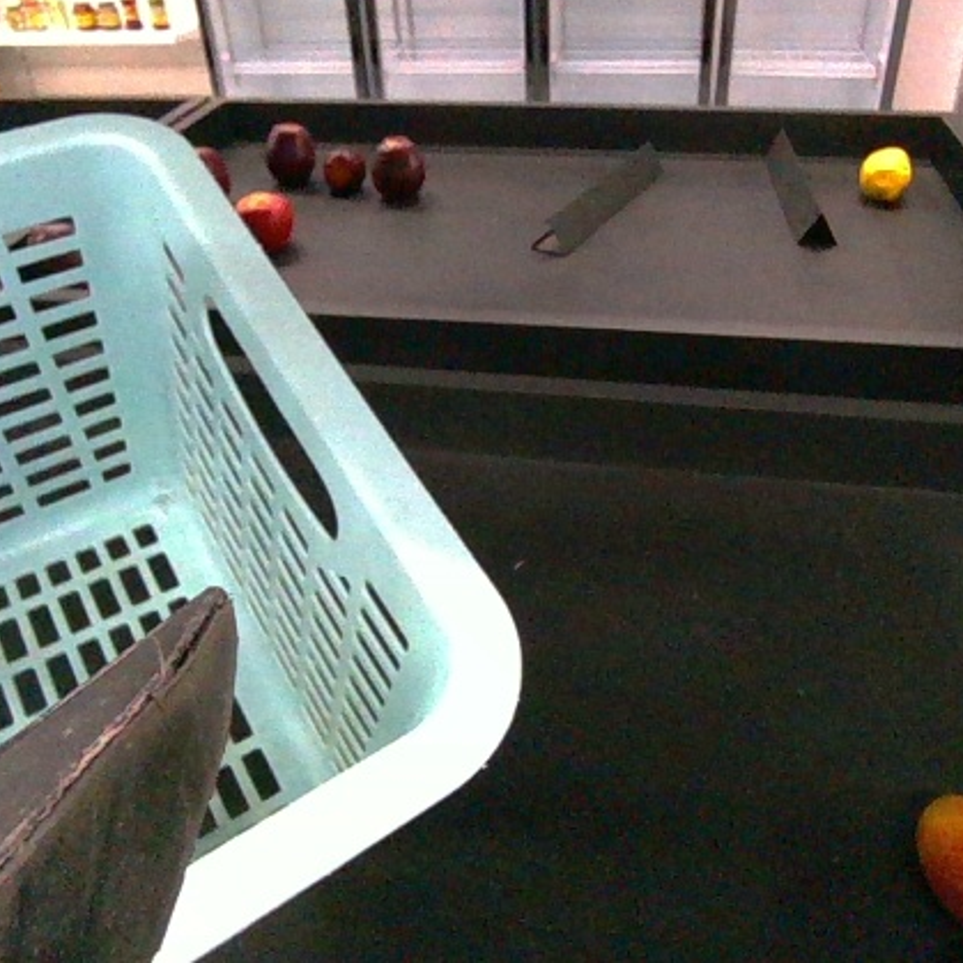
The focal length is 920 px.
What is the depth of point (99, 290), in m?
0.373
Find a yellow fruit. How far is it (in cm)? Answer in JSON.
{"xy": [886, 173], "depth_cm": 126.9}
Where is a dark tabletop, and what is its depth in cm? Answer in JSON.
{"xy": [722, 596], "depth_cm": 68.2}
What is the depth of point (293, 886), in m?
0.182
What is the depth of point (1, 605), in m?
0.421
